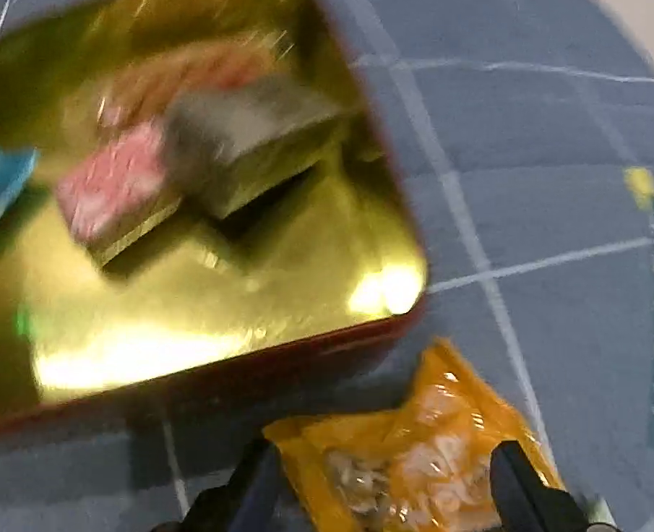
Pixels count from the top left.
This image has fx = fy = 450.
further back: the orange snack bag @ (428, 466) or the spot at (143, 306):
the spot at (143, 306)
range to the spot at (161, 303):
15 centimeters
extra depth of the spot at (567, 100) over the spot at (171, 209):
6 centimeters
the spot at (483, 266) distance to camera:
17 centimeters
